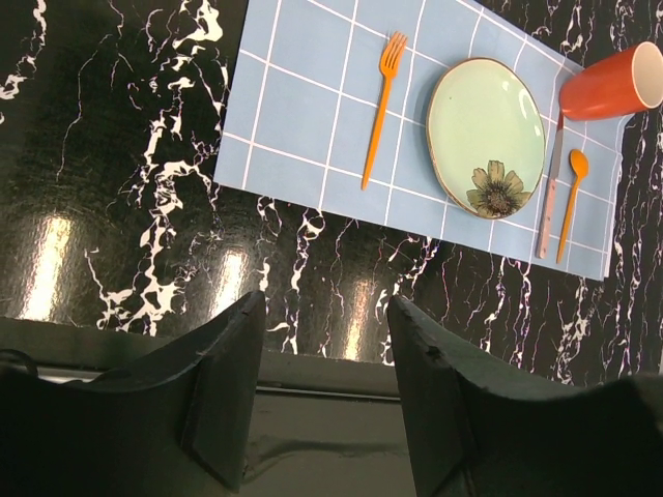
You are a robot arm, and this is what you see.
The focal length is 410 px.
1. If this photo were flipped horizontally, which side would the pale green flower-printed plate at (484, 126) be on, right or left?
left
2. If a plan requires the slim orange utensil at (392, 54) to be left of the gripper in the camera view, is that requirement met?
no
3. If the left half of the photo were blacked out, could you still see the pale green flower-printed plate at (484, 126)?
yes
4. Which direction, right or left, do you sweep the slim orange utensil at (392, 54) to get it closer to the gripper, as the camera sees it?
left
